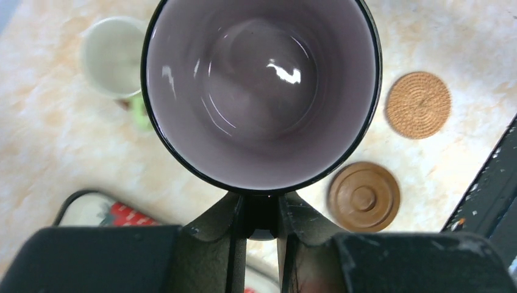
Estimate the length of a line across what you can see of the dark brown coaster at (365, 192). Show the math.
Real size: about 10.7 cm
Edge pixels: (328, 197), (399, 197)
Size in pixels = 399 - 328 = 71 px
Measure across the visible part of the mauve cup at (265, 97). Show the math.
Real size: about 8.7 cm
Edge pixels: (144, 97), (377, 97)
Size in pixels = 377 - 144 = 233 px
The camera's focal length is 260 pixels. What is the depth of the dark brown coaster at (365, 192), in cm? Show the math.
Distance = focal length * real size / size in pixels = 260 * 10.7 / 71 = 39.2 cm
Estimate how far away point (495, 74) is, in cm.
39.6
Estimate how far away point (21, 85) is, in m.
0.37
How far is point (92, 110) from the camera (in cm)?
37.5
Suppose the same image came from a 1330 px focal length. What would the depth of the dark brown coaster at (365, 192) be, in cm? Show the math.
Distance = focal length * real size / size in pixels = 1330 * 10.7 / 71 = 200.4 cm
